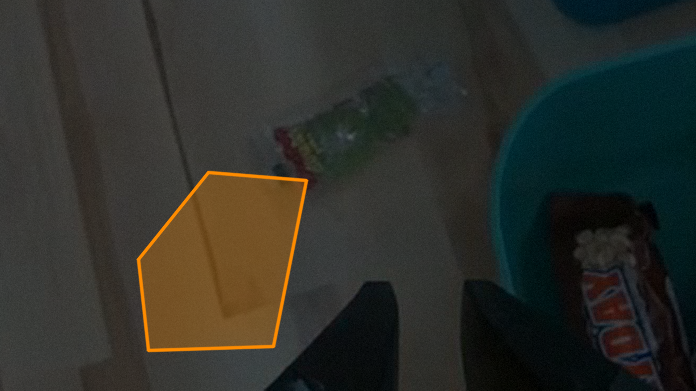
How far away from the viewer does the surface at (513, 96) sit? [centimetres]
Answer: 25.7 cm.
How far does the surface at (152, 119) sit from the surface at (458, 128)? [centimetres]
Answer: 12.0 cm.
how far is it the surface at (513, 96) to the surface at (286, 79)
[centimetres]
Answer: 8.8 cm.
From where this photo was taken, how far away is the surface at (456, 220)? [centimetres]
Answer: 24.9 cm.
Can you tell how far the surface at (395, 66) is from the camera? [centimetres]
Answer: 26.7 cm.
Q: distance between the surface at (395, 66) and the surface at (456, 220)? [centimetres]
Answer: 6.5 cm.
